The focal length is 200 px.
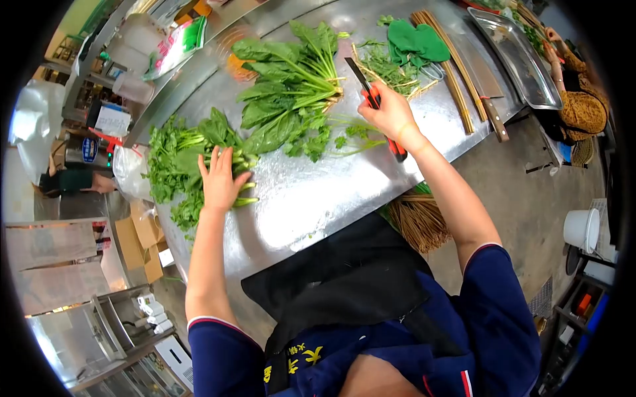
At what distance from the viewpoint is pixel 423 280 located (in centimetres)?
22.8

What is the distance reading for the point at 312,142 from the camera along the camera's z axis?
417 millimetres

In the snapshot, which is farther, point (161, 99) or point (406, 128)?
point (161, 99)

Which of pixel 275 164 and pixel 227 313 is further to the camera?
pixel 275 164

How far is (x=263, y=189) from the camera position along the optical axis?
1.490 feet

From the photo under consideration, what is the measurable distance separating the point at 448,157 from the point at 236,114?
0.53 meters

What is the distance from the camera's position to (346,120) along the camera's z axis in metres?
0.42

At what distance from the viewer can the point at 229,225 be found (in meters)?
0.47

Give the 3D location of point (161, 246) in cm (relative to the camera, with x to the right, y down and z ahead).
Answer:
(-114.3, 35.4, 119.8)

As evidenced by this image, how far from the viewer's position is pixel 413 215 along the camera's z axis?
81.9 centimetres

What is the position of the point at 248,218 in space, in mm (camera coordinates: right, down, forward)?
(-152, 44, 463)

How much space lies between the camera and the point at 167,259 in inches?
41.87

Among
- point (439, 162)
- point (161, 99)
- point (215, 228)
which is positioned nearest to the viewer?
point (439, 162)

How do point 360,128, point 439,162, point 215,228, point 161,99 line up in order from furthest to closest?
point 161,99 → point 360,128 → point 215,228 → point 439,162

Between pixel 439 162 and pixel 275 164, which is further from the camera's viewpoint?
pixel 275 164

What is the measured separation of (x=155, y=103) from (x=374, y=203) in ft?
2.62

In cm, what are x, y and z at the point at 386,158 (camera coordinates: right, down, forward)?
(14.9, -8.3, 38.9)

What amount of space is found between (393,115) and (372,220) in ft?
0.91

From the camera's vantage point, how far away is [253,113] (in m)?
0.40

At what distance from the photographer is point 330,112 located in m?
0.43

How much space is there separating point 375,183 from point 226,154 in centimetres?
33.1

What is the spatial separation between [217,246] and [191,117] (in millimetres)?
450

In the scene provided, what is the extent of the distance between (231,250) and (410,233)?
0.65 metres
